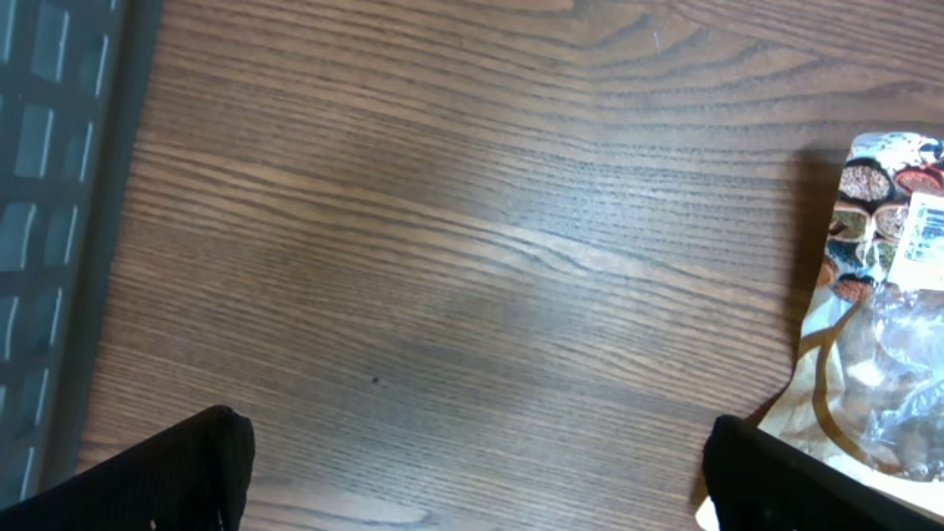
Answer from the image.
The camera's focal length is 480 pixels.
The gripper needs to line up with the white barcode label near (916,273); what side-to-side move does that take? Give it in centimeters.
right: 19.1cm
In gripper-forward terms, how far away is the white barcode label near (916,273) from the tips? Give it in centimeters.
around 11.2cm
